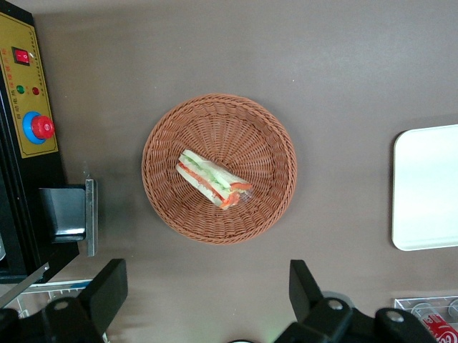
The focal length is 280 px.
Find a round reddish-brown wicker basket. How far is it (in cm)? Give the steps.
Pixel: (265, 129)
Edges: (149, 199), (290, 139)
Apparent size = √((290 - 149)² + (199 - 139)²) = 153 px
Real size ≈ 29.3 cm
Distance from the camera = focal length · real size / apparent size = 280 · 29.3 / 153 = 53.6 cm
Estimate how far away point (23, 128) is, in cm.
46.5
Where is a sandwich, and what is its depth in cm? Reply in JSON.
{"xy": [212, 179], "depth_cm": 48.3}
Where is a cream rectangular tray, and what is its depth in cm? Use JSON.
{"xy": [427, 186], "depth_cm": 57.2}
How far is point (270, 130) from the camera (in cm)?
51.1
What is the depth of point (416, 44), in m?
0.509
